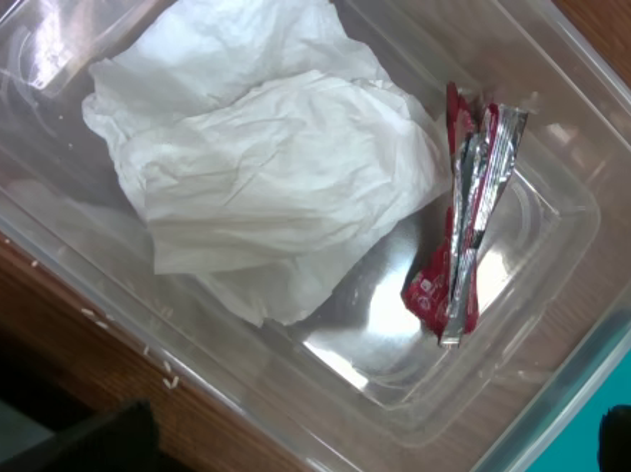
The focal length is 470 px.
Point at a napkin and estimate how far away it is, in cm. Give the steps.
Pixel: (265, 158)
Edges: (148, 29), (354, 263)
Size in pixels = sqrt((354 - 148)^2 + (263 - 29)^2) = 312 px
Physical size: about 15.5 cm
Depth = focal length * physical size / size in pixels = 470 * 15.5 / 312 = 23.3 cm
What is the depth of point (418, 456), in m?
0.28
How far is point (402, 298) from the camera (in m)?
0.27
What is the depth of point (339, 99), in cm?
22.6
